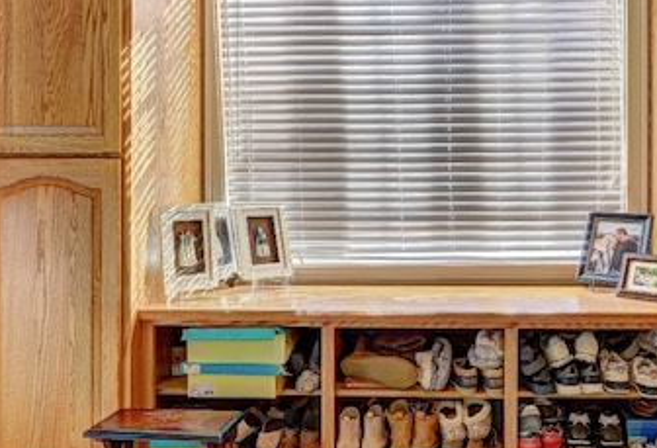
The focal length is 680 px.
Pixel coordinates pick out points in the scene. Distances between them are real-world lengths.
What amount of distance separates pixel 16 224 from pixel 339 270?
1139 millimetres

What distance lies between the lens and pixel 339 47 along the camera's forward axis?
2731 millimetres

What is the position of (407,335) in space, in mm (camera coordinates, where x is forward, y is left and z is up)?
(2453, -289, -394)

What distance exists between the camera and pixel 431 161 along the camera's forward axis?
8.93 ft

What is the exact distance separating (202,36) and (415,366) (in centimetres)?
155

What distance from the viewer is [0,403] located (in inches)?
94.0

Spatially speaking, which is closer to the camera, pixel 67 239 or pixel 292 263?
pixel 67 239

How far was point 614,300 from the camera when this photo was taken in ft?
7.57

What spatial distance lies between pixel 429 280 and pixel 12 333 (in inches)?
57.0

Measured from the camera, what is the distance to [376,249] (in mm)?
2791

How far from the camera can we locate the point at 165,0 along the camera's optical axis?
250cm

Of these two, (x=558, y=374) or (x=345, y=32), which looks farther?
(x=345, y=32)

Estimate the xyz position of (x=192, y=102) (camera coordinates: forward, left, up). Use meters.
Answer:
(2.77, 0.52, 0.48)

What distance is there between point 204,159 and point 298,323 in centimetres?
90

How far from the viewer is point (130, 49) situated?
2.26 meters

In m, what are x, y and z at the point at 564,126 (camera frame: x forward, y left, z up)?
(2.62, -0.94, 0.39)

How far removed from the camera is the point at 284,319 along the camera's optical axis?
232 cm

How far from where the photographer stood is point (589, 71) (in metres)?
2.58

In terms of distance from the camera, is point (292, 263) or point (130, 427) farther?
point (292, 263)

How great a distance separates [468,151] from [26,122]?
154cm

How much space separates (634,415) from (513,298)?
578 millimetres
